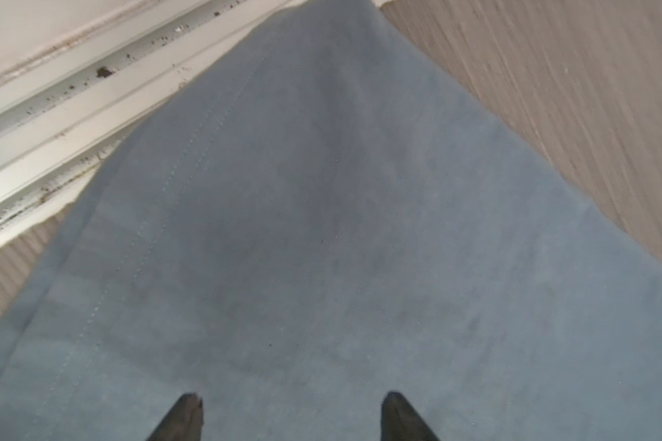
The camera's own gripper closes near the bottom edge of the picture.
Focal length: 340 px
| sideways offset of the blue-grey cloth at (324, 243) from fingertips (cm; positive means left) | -1.8 |
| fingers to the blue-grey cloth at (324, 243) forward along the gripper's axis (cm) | 6.3 |
